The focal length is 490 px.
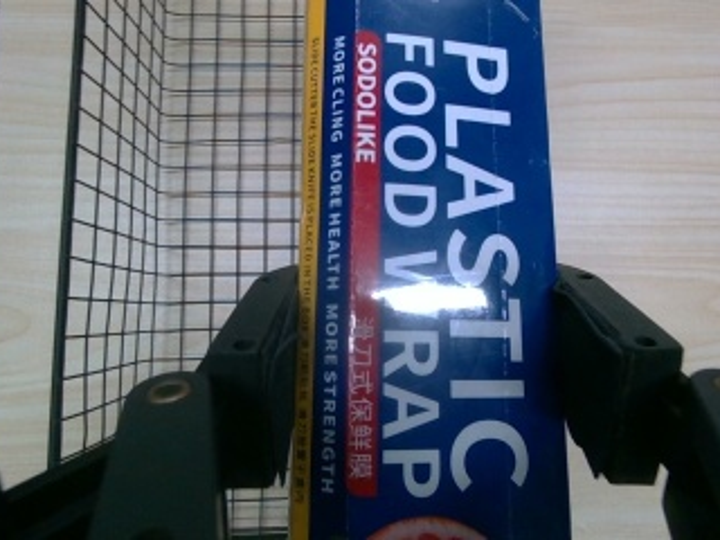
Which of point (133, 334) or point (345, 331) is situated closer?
point (345, 331)

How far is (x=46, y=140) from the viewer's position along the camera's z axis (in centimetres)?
24.2

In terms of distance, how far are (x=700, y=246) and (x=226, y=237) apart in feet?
0.782

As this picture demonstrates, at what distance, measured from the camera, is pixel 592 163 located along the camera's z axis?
9.61 inches

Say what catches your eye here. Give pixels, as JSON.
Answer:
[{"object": "wire basket", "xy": [178, 169]}]

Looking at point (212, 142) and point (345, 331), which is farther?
point (212, 142)

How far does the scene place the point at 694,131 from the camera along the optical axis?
0.810ft

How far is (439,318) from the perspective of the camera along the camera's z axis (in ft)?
0.279

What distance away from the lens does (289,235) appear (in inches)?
9.41

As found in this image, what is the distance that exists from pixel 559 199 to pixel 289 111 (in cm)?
14.2

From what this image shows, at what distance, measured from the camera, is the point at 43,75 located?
0.244 m

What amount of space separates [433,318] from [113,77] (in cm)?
23.5

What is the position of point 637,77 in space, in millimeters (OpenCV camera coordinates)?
(145, -101, 249)

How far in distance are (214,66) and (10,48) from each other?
100 mm

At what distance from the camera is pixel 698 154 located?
0.807ft

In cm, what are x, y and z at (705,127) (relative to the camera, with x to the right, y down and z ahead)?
(18.1, -7.5, 24.7)

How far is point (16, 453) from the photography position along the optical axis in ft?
0.747
